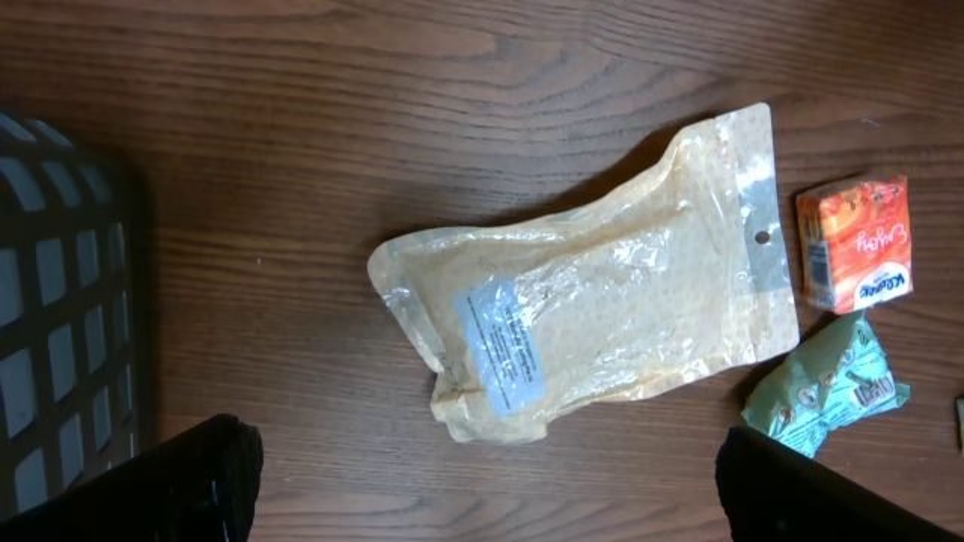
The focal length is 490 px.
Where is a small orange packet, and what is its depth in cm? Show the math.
Pixel: (851, 211)
Edges: (851, 182), (861, 308)
Size in the image = sqrt((861 - 851)**2 + (308 - 182)**2) = 126 px
Real size ~ 7.6 cm
Distance from the camera = focal length * real size / size in the image = 490 * 7.6 / 126 = 29.6 cm
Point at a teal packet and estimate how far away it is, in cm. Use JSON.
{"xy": [829, 389], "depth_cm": 29.5}
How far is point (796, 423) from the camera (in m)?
0.295
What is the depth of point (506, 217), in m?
0.282
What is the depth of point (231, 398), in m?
0.289
